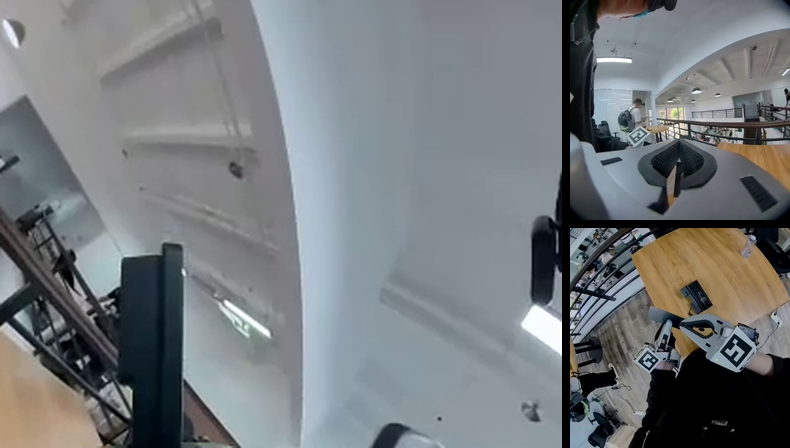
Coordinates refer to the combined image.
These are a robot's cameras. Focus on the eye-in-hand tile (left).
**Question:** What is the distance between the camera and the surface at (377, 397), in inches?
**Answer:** Roughly 159.0 inches

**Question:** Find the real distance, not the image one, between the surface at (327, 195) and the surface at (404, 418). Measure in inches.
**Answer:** Roughly 151.3 inches

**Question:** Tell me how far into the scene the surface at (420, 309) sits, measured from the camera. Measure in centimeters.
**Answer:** Roughly 287.2 centimeters

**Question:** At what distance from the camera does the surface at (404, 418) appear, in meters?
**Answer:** Roughly 3.791 meters

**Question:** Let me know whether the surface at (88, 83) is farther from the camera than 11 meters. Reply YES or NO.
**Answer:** NO

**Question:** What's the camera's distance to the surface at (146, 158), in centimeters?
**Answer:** Roughly 531.3 centimeters

